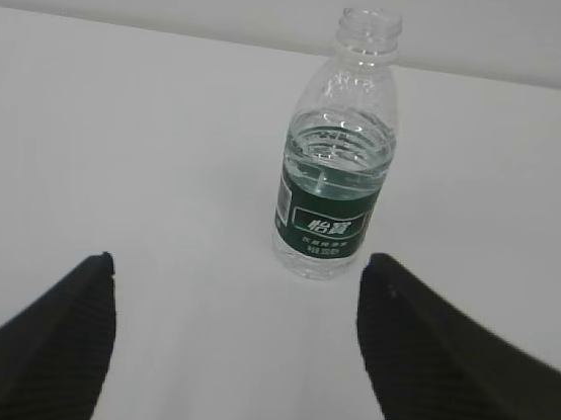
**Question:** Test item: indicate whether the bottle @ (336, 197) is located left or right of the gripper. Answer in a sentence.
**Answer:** That's right.

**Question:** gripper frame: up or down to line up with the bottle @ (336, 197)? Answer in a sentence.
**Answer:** You'd move down.

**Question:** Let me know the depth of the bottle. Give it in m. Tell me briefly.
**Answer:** About 0.274 m.

